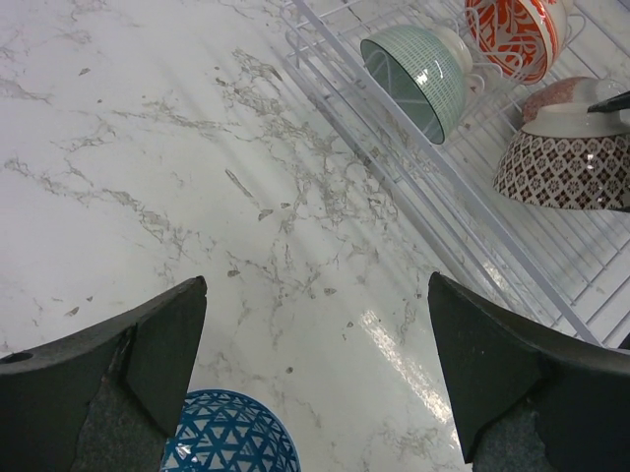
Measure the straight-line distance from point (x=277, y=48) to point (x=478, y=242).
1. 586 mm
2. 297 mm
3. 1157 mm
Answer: 2
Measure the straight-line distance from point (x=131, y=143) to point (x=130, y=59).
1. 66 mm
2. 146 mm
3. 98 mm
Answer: 3
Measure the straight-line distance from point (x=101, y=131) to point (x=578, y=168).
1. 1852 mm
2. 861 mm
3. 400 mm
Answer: 3
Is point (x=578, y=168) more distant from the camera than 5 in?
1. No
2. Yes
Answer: 2
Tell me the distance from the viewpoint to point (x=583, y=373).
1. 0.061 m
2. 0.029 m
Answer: 1
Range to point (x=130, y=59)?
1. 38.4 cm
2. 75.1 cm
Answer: 1
